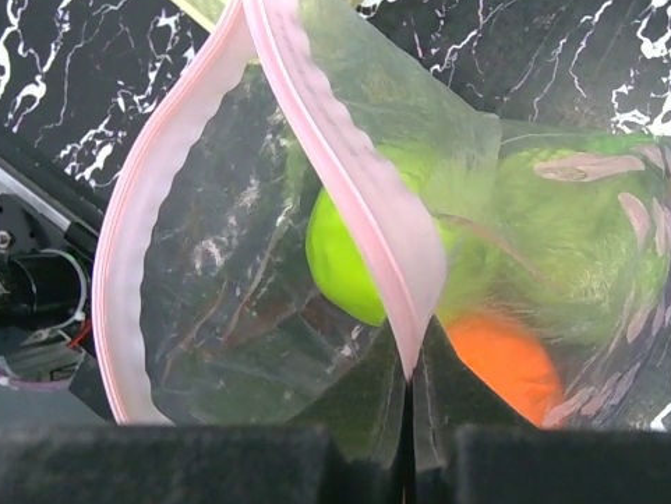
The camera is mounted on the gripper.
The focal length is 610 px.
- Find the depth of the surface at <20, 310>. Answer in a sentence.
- The distance from the camera to the surface at <20, 310> is 0.449 m.
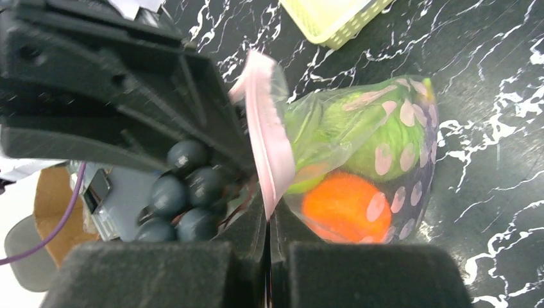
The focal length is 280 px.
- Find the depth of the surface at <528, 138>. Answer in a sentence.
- The distance from the camera to the surface at <528, 138> is 0.311 m.
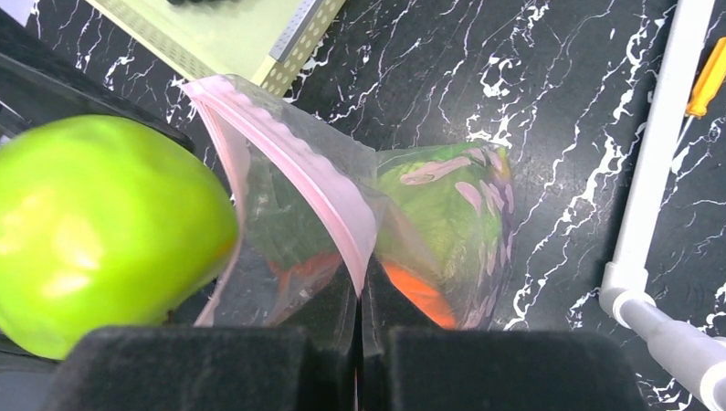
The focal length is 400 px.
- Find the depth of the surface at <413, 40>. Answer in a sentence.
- The distance from the camera to the surface at <413, 40> is 0.411 m.
